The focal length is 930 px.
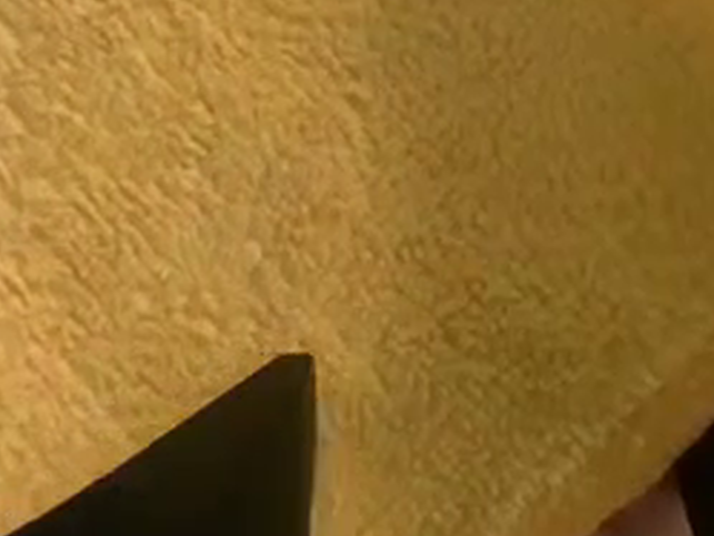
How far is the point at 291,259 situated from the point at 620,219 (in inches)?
1.50

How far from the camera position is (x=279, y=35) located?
110 millimetres

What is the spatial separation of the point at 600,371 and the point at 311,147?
0.136 feet

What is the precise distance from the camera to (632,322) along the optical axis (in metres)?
0.096

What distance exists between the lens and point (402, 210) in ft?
0.345

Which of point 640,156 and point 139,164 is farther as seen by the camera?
point 139,164

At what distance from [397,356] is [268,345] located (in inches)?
0.63

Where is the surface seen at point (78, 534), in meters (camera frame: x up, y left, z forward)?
(-0.018, 0.019, 0.065)

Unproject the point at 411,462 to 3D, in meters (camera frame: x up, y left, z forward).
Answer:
(-0.022, -0.006, 0.105)

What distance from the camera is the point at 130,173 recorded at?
117 mm

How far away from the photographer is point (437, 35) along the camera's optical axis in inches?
4.06

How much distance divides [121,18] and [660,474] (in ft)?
0.272

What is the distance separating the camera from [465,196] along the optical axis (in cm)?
10.2

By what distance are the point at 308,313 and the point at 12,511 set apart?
0.047 meters

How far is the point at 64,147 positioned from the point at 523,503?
7.1 cm

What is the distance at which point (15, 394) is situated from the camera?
121 millimetres

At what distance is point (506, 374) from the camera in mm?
101

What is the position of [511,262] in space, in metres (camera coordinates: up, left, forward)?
(0.001, -0.017, 0.101)

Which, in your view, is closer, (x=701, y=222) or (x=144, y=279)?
(x=701, y=222)

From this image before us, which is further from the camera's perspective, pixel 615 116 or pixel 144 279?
pixel 144 279

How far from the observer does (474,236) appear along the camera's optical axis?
4.03 inches
